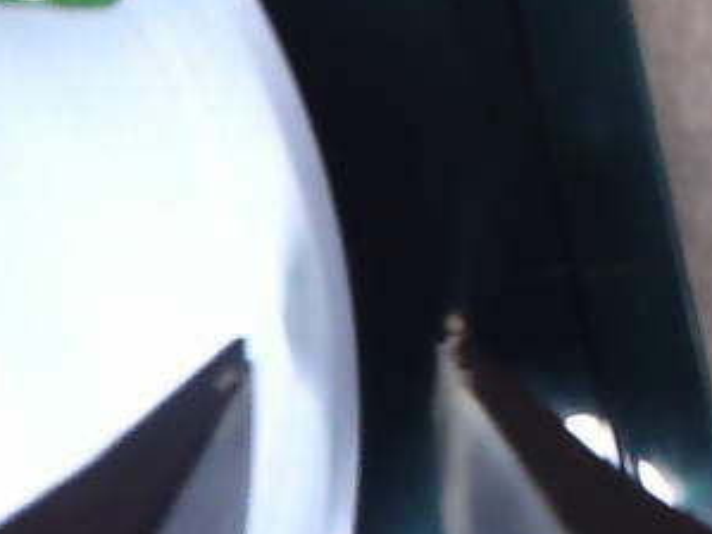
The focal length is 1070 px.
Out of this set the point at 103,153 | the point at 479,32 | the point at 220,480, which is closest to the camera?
the point at 220,480

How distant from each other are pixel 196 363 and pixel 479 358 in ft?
0.151

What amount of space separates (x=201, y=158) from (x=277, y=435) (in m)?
0.037

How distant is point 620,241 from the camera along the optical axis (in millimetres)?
127

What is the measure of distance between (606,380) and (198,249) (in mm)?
56

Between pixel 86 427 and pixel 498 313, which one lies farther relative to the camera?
pixel 86 427

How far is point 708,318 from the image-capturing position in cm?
13.1

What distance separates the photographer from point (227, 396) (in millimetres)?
113

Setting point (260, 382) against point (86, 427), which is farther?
point (86, 427)

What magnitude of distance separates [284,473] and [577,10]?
6.7 cm

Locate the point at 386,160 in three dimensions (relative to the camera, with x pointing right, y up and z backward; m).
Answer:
(0.004, 0.014, -0.138)

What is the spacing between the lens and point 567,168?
0.419 ft

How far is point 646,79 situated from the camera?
12.2 centimetres

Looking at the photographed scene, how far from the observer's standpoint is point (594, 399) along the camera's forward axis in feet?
0.444

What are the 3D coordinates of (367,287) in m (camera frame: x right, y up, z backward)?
(0.002, -0.003, -0.144)

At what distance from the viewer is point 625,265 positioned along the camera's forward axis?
0.128 m

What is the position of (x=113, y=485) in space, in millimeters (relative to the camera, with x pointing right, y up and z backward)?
(-21, -19, -94)

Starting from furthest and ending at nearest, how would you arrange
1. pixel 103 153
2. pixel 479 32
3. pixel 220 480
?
pixel 103 153 → pixel 479 32 → pixel 220 480

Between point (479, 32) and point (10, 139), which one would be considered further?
point (10, 139)

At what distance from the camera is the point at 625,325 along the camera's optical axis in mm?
130

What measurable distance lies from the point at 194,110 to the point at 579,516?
7.4 centimetres

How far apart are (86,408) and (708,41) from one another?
10.2 centimetres

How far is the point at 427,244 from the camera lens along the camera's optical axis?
139mm
